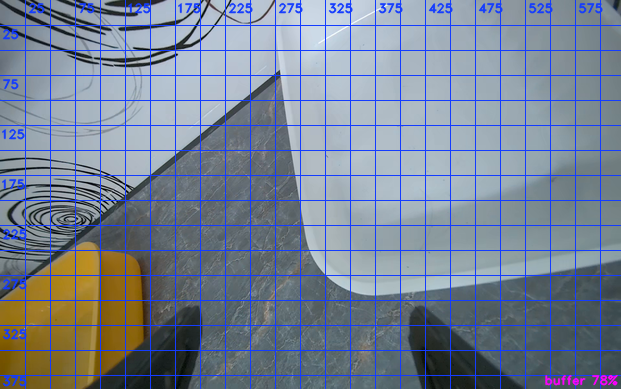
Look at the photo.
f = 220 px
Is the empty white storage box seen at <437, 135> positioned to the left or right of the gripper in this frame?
Right
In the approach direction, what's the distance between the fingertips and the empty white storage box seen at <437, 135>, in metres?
0.179m
